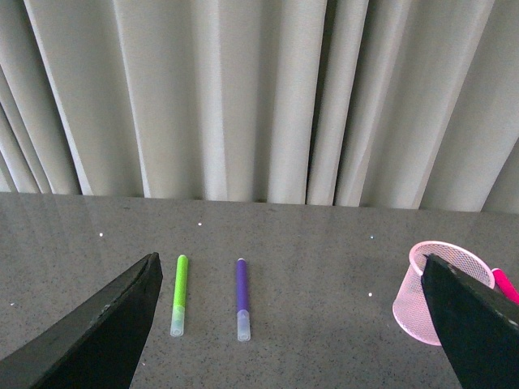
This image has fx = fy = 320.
### How long is a straight line from the fingertips to the purple pen? Round it.
~36 centimeters

